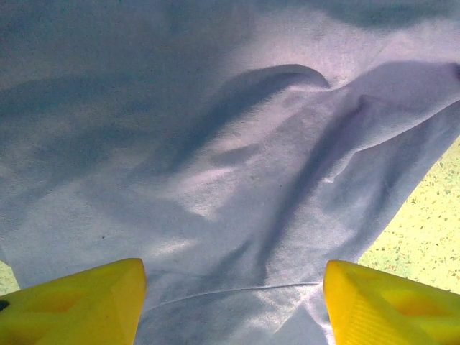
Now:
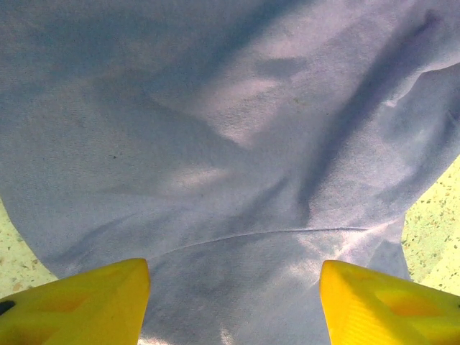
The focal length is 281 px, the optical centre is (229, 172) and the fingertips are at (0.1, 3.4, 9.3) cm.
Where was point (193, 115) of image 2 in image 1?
[165, 198]
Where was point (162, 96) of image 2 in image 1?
[139, 187]
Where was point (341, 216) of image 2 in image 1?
[293, 275]
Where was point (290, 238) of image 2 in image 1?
[250, 295]
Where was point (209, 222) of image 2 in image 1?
[184, 282]
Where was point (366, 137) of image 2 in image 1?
[309, 210]
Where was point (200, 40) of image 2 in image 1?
[167, 141]
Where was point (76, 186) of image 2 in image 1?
[73, 261]
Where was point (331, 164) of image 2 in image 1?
[282, 232]
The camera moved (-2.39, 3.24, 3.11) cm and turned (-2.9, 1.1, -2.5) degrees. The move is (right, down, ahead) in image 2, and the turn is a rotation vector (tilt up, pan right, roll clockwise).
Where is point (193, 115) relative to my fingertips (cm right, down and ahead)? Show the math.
Match in image 1: (165, 198)
Lens distortion: small
With the camera's turn undone = (165, 198) rotated by (2.9, -1.1, 2.5) degrees = (159, 181)
Parallax in y = 181 - 115 = 66 px
Pixels from centre = 181 - 172 = 9 px
Depth = (focal length · move down - pixels from centre · move ahead) / parallax = (281 · 3.24 - 9 · 3.11) / 66 = (910.44 - 27.99) / 66 = 882.45 / 66 = 13.4 cm
Right of the camera = (x - centre x) · depth / focal length = (193 - 229) · 13.4 / 281 = -1.7 cm
Down from the camera = (y - centre y) · depth / focal length = (115 - 172) · 13.4 / 281 = -2.7 cm
Offset = (right, down, depth) - fingertips = (-1.7, -2.7, 13.4) - (0.1, 3.4, 9.3) = (-1.8, -6.1, 4.1) cm
Between the fingers? no
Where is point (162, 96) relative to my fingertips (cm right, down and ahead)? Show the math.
Match in image 1: (139, 187)
Lens distortion: small
With the camera's turn undone = (139, 187) rotated by (2.9, -1.1, 2.5) degrees = (133, 169)
Parallax in y = 169 - 96 = 73 px
Pixels from centre = 169 - 172 = -3 px
Depth = (focal length · move down - pixels from centre · move ahead) / parallax = (281 · 3.24 - (-3) · 3.11) / 73 = (910.44 - (-9.33)) / 73 = 919.77 / 73 = 12.6 cm
Right of the camera = (x - centre x) · depth / focal length = (162 - 229) · 12.6 / 281 = -3.0 cm
Down from the camera = (y - centre y) · depth / focal length = (96 - 172) · 12.6 / 281 = -3.4 cm
Offset = (right, down, depth) - fingertips = (-3.0, -3.4, 12.6) - (0.1, 3.4, 9.3) = (-3.1, -6.8, 3.3) cm
Between the fingers? no
